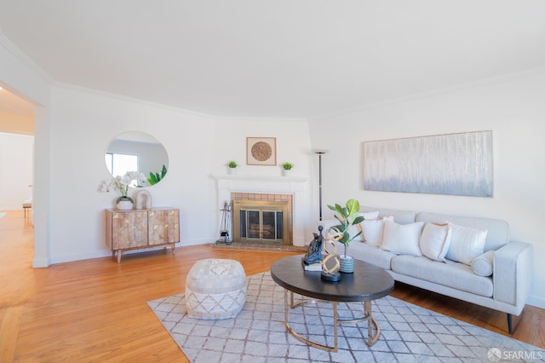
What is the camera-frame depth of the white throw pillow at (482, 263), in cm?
244.5
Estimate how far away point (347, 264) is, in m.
2.326
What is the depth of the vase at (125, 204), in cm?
420.3
